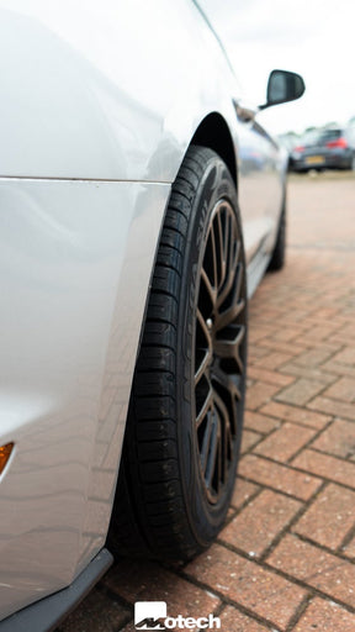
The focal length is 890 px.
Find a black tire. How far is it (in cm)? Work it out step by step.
Position in the image: (186, 373)
Edge pixels: (164, 558), (212, 154)
Size in the image = √((212 - 164)² + (558 - 154)²) = 407 px
Real size ≈ 67.0 cm
Distance = focal length · real size / size in the image = 890 · 67.0 / 407 = 146.5 cm
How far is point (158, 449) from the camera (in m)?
1.41
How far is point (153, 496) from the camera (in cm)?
143.1
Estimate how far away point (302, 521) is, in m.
1.73
